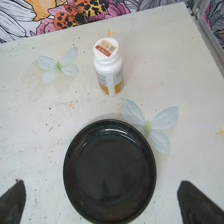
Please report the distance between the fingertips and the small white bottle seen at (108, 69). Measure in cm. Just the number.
18.4
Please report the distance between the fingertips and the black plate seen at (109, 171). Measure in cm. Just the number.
18.2
